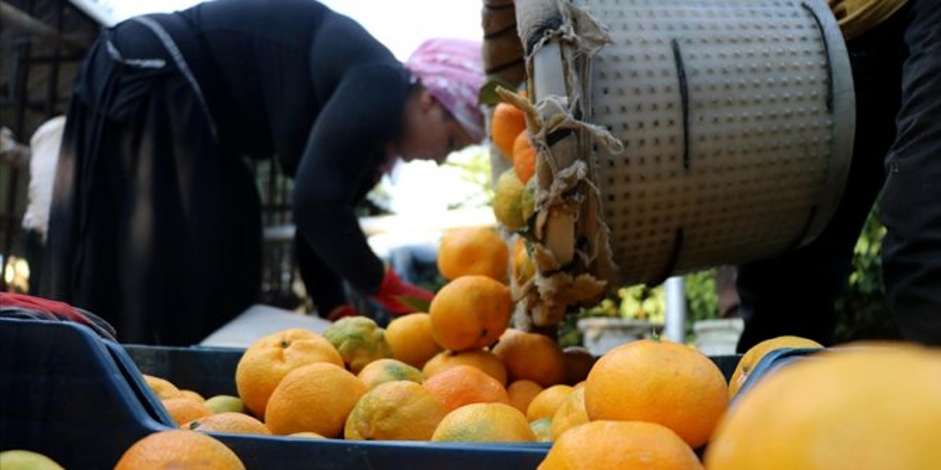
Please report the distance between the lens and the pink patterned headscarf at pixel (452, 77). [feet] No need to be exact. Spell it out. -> nine feet
